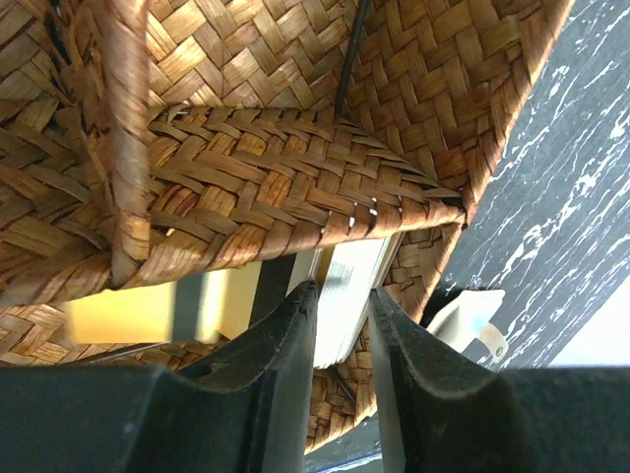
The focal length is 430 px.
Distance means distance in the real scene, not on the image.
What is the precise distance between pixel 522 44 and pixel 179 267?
102 mm

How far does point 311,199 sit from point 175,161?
0.120 feet

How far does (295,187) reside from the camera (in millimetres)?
118

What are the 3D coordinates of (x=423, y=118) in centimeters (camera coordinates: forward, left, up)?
(13.8, -3.6, 3.9)

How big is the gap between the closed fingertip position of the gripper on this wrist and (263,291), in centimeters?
2.7

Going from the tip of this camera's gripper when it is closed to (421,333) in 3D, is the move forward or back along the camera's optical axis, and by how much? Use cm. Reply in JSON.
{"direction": "back", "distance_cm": 5.4}

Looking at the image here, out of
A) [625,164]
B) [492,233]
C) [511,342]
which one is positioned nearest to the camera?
[492,233]

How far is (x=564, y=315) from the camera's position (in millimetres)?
629

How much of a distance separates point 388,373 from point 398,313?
0.076 feet

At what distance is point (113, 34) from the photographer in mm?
68

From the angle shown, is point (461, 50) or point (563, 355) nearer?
point (461, 50)

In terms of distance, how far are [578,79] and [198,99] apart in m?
0.246

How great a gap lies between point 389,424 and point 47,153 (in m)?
0.102

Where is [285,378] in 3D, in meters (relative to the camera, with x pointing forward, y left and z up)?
(0.084, 0.006, -0.028)

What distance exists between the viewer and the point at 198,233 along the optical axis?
0.095m

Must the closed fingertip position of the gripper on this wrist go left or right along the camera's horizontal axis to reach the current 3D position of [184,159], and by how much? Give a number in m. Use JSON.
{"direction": "left", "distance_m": 0.044}

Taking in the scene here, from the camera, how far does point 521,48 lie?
109 mm

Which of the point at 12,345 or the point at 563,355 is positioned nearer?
the point at 12,345

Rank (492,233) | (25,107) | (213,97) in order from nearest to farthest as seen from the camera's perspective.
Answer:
(25,107) < (213,97) < (492,233)

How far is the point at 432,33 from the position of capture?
0.132 metres

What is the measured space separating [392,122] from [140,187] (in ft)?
0.318

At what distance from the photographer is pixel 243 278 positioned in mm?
151

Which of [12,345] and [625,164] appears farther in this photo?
[625,164]

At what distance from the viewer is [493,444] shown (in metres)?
0.036

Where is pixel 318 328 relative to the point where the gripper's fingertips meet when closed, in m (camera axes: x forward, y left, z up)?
(0.006, 0.008, -0.014)

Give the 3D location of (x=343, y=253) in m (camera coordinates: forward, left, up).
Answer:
(0.139, -0.009, -0.006)

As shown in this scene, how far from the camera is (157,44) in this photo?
4.96 inches
